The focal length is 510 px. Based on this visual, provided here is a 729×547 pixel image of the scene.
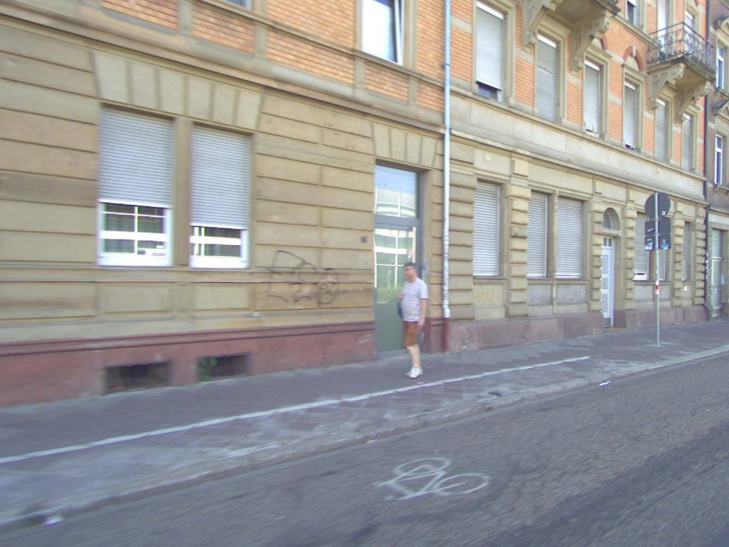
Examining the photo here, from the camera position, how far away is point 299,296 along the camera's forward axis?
25.6 ft

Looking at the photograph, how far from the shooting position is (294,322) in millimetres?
7739

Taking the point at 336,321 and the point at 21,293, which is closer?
the point at 21,293

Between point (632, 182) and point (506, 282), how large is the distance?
19.7 ft

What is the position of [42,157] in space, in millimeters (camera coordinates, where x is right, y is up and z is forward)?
(-3570, 1247, 5963)

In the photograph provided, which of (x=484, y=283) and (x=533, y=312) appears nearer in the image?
(x=484, y=283)

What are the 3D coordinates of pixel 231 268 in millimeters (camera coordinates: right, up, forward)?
(-1824, 68, 7183)

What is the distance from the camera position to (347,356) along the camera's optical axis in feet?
27.0

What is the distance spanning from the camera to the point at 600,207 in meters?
12.8

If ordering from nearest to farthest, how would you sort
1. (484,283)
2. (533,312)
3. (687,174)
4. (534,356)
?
(534,356), (484,283), (533,312), (687,174)

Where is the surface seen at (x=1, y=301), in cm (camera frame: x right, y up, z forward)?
(-387, -29, 576)

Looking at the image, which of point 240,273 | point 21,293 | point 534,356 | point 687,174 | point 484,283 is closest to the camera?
point 21,293

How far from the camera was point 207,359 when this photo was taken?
7.61 metres

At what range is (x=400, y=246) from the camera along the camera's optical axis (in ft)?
31.8

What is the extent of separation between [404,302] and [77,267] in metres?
4.22

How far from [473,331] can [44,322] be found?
700 cm

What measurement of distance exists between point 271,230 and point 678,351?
27.4 feet

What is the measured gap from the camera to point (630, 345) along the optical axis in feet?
35.0

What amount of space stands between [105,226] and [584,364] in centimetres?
762

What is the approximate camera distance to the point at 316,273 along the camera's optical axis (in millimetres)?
7993

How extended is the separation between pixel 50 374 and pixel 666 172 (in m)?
16.5

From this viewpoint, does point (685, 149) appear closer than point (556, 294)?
No

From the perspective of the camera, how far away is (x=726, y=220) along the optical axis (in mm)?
18114
